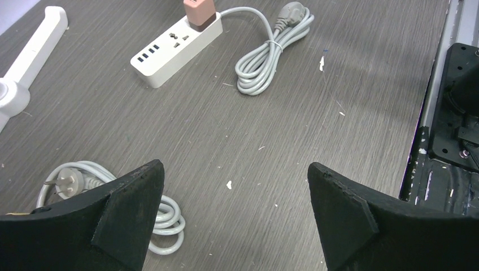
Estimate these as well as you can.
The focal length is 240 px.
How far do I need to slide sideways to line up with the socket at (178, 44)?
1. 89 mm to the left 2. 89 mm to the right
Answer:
1
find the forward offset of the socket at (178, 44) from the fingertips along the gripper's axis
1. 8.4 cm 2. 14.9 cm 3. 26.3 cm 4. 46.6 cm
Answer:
3
